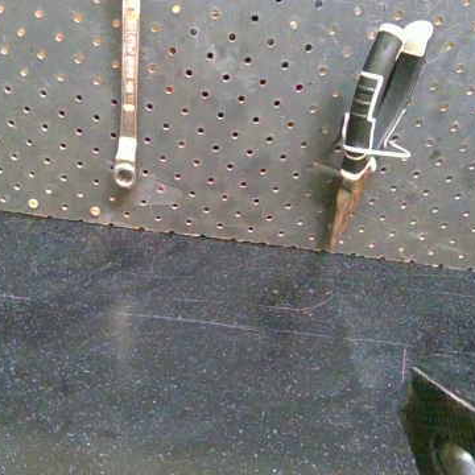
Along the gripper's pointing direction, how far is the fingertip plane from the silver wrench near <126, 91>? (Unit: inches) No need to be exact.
9 in

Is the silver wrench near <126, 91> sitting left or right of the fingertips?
left

